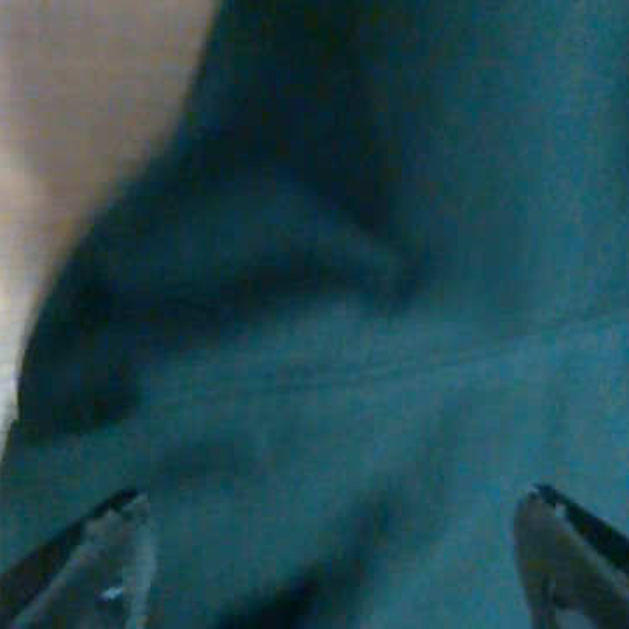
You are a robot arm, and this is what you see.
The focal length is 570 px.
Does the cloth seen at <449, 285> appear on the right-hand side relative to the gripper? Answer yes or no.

Yes.

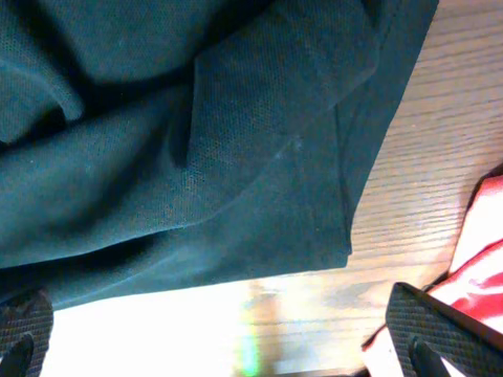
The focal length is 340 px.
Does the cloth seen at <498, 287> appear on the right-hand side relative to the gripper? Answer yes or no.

Yes.

